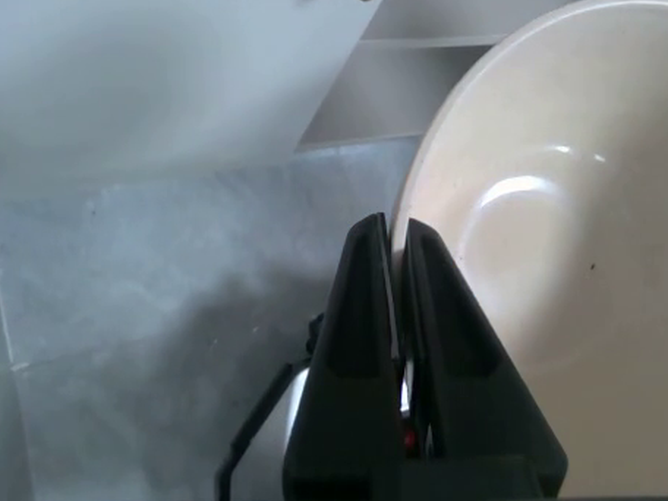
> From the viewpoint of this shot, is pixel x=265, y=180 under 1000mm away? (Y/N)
Y.
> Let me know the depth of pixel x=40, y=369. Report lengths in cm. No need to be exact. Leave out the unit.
69
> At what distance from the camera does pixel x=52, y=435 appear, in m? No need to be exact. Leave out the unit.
0.68
